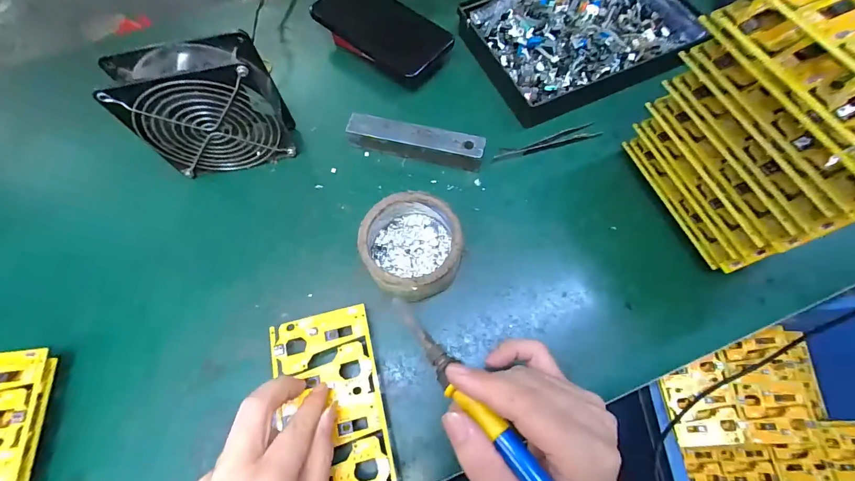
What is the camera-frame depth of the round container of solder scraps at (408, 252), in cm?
32.9
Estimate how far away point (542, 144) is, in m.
0.385
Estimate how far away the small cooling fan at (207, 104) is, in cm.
34.8
